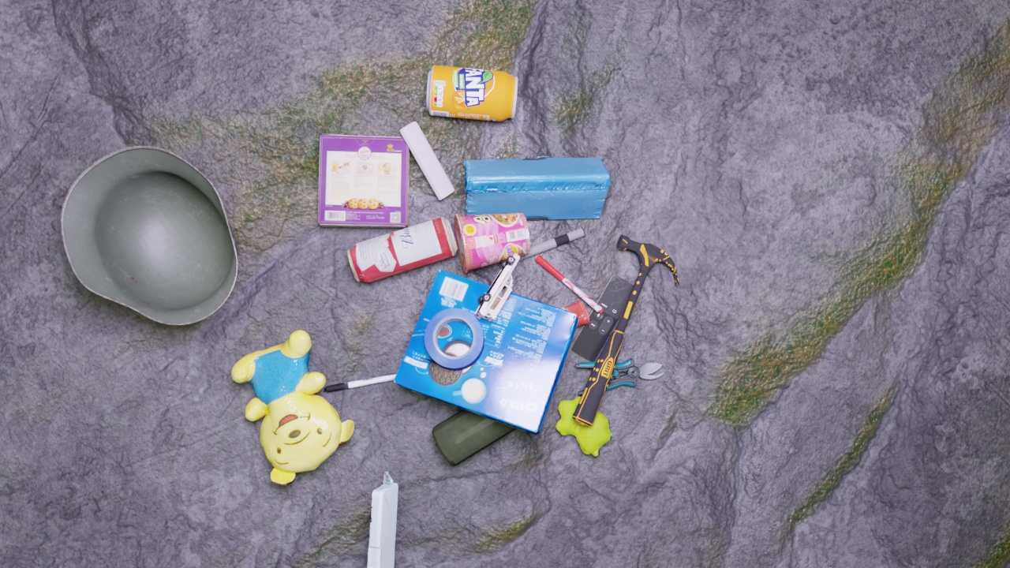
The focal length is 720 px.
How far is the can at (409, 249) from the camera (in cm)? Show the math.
Opposite edges: (350, 266), (454, 234)
Actual size ≈ 17.5 cm
Size in the image = √((454 − 350)² + (266 − 234)²) = 109 px
Distance = focal length × actual size / size in the image = 720 × 17.5 / 109 = 115.6 cm
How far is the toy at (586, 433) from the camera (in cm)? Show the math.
Opposite edges: (559, 403), (609, 440)
Actual size ≈ 10.3 cm
Size in the image = √((609 − 559)² + (440 − 403)²) = 62 px
Distance = focal length × actual size / size in the image = 720 × 10.3 / 62 = 119.6 cm
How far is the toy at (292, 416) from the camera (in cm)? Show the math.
Opposite edges: (258, 350), (317, 468)
Actual size ≈ 20.8 cm
Size in the image = √((317 − 258)² + (468 − 350)²) = 132 px
Distance = focal length × actual size / size in the image = 720 × 20.8 / 132 = 113.5 cm
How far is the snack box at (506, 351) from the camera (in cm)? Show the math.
Opposite edges: (415, 324), (559, 376)
Actual size ≈ 23.8 cm
Size in the image = √((559 − 415)² + (376 − 324)²) = 153 px
Distance = focal length × actual size / size in the image = 720 × 23.8 / 153 = 112.0 cm
